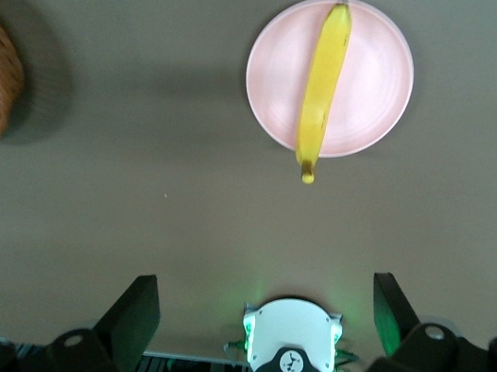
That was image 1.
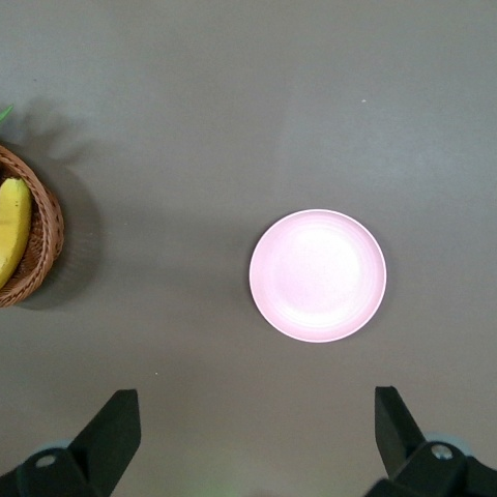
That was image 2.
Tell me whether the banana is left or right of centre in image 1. right
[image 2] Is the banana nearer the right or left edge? left
